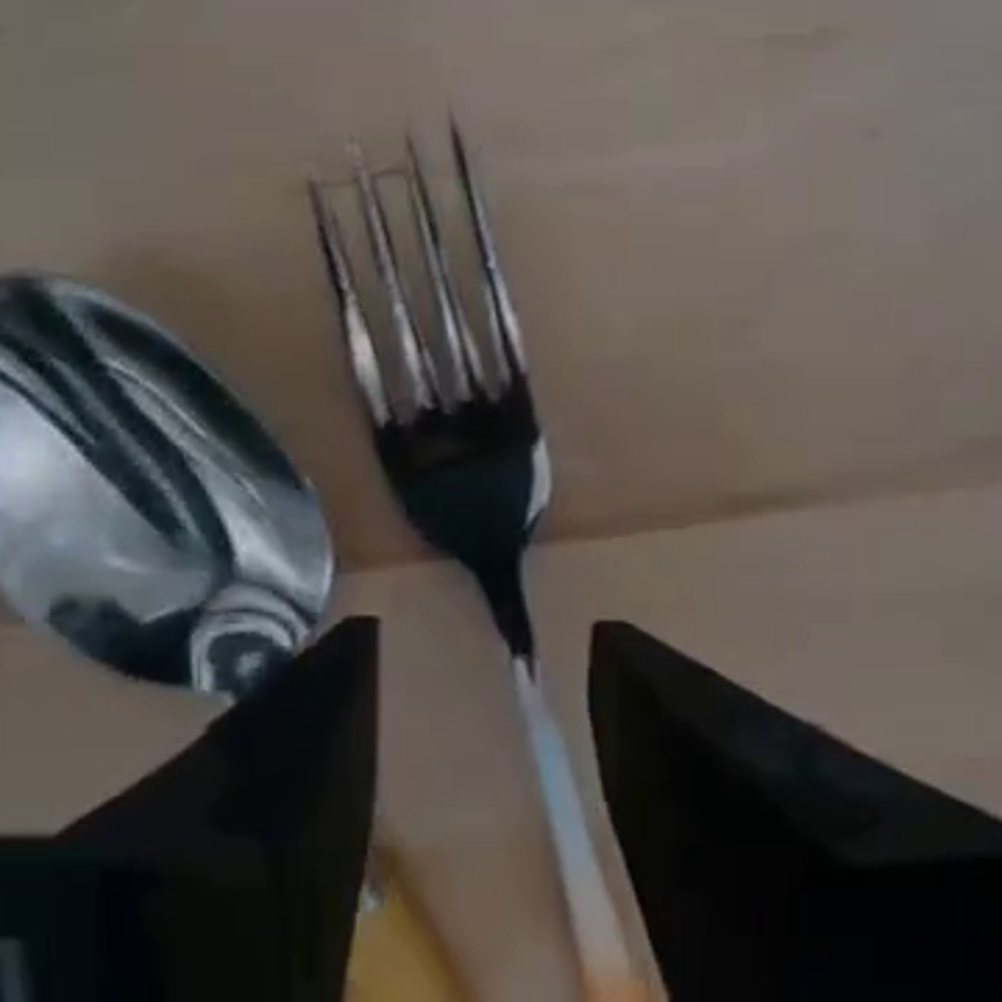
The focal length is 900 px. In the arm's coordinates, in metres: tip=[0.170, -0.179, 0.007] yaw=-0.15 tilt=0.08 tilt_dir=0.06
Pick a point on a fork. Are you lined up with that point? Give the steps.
Fork: pixel (435, 418)
Going straight down, the gripper lands at: (477, 609)
Gap right in the picture ≈ -0.006 m
Gap up in the picture ≈ 0.026 m
Picture right, in the arm's axes = (cos(yaw), sin(yaw)) = (cos(-0.15), sin(-0.15)) = (0.989, -0.149)
Picture up, in the arm's axes = (-sin(yaw), cos(yaw)) = (0.149, 0.989)
Move = gap right · picture right + gap up · picture up = -0.006 · (0.989, -0.149) + 0.026 · (0.149, 0.989) = (-0.002, 0.027) m
New position = tip + move = (0.170, -0.179) + (-0.002, 0.027) = (0.168, -0.152) m
Length of the move = √((-0.002)² + 0.027²) = 0.027 m
Lined up (within 0.02 m)? 0.027 ≥ 0.02, so no
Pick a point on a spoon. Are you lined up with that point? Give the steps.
Spoon: pixel (118, 516)
Going straight down, the gripper lands at: (477, 609)
Gap right in the picture ≈ -0.046 m
Gap up in the picture ≈ 0.017 m
Picture right, in the arm's axes = (cos(yaw), sin(yaw)) = (cos(-0.15), sin(-0.15)) = (0.989, -0.149)
Picture up, in the arm's axes = (-sin(yaw), cos(yaw)) = (0.149, 0.989)
Move = gap right · picture right + gap up · picture up = -0.046 · (0.989, -0.149) + 0.017 · (0.149, 0.989) = (-0.043, 0.024) m
New position = tip + move = (0.170, -0.179) + (-0.043, 0.024) = (0.127, -0.155) m
Length of the move = √((-0.043)² + 0.024²) = 0.049 m
Lined up (within 0.02 m)? 0.049 ≥ 0.02, so no
